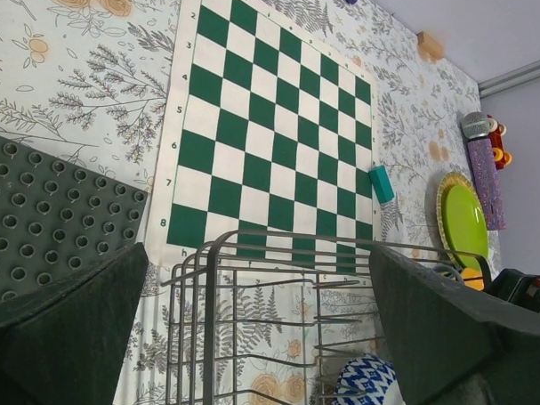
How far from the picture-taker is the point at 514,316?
3.13 inches

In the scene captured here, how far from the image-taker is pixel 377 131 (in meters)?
0.584

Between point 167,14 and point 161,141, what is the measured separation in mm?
136

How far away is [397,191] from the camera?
59.0cm

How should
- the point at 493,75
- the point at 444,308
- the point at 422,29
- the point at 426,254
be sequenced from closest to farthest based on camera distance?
the point at 444,308 → the point at 426,254 → the point at 422,29 → the point at 493,75

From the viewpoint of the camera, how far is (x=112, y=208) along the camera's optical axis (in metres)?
0.300

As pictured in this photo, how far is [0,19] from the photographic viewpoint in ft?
0.918

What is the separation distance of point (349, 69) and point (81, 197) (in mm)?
426

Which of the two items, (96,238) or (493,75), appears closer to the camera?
(96,238)

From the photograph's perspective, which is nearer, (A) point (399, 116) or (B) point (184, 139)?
(B) point (184, 139)

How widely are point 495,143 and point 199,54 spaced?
670 mm

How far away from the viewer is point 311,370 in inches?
16.31

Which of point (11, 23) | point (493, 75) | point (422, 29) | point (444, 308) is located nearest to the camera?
point (444, 308)

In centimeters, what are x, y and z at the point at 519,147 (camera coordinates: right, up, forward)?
(54.8, 12.1, 84.7)

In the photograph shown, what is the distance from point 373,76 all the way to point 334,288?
0.345 metres

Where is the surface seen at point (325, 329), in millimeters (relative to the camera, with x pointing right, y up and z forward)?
(63, -146, 439)

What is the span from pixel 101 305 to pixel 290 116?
1.274ft

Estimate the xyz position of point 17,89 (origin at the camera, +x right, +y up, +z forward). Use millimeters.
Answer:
(-188, 84, 278)

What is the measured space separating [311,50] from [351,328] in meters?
0.364

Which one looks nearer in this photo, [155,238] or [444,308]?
[444,308]

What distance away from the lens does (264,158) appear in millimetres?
424

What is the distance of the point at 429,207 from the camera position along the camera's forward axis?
25.39 inches

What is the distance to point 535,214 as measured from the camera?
0.802 metres
